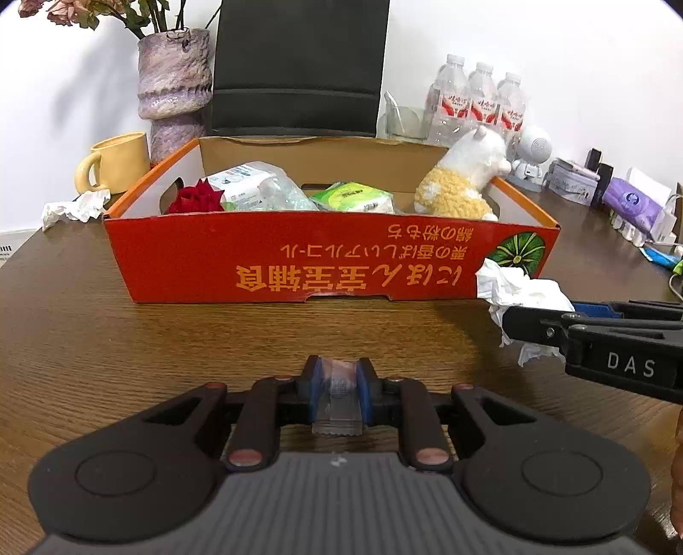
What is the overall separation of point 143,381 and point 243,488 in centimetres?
14.7

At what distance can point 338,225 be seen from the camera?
0.184 metres

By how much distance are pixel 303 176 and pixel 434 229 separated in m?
0.246

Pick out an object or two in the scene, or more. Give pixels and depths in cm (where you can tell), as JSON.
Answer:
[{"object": "wooden table", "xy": [171, 349], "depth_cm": 17.8}, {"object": "yellow mug", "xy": [113, 162], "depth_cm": 35.1}, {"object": "clear plastic packet", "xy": [256, 187]}, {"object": "red fabric rose", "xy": [195, 202], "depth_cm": 25.0}, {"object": "green tissue pack", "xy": [354, 202], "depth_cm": 26.0}, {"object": "red cardboard box", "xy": [256, 261], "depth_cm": 19.4}]

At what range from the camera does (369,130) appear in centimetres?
45.2

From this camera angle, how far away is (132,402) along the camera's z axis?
0.144 meters

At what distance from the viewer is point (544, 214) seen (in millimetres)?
223

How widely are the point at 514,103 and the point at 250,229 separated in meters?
0.583

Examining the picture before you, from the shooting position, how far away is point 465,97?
1.551 ft

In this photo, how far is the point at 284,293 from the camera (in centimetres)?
21.4

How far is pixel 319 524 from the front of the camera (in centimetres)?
4.1

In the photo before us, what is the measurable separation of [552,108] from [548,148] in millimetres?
123

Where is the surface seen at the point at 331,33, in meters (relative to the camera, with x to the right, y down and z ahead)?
(-0.013, -0.370, 0.360)

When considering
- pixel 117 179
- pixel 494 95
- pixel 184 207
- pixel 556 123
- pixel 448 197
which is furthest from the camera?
pixel 556 123

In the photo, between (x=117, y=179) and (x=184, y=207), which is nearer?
(x=184, y=207)

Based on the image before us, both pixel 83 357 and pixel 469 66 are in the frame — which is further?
pixel 469 66

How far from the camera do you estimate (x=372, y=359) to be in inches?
7.43

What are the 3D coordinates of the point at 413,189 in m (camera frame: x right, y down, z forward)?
(0.101, -0.132, 0.417)
